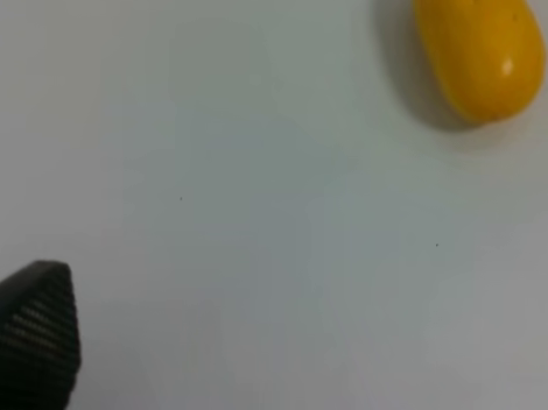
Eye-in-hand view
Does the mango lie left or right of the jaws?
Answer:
right
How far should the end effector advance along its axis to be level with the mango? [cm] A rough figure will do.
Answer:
25 cm
